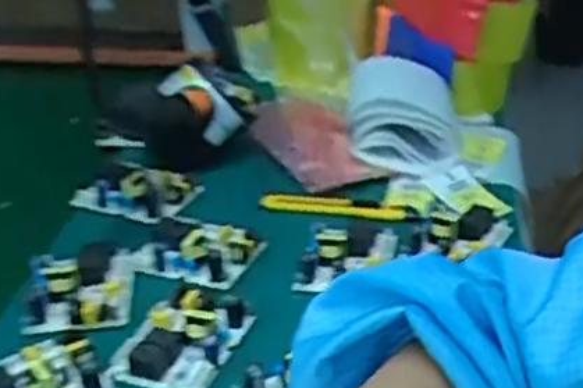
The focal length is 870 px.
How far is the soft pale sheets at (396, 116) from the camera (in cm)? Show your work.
Opposite edges: (404, 59), (404, 175)
Real size ≈ 10.6 cm
Apparent size = 175 − 59 = 116 px
Depth = focal length × real size ÷ apparent size = 870 × 10.6 ÷ 116 = 79.5 cm
